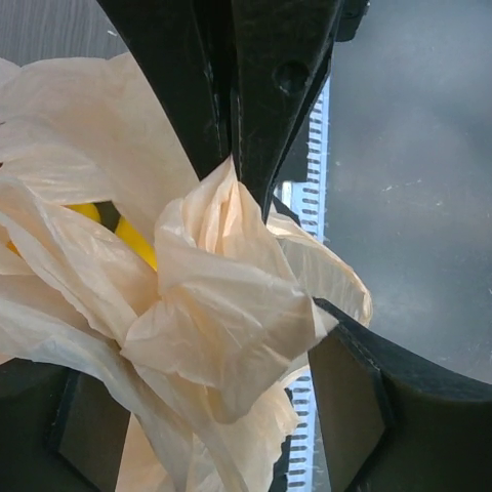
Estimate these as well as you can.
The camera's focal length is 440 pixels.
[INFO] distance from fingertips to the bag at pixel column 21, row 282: 65 millimetres
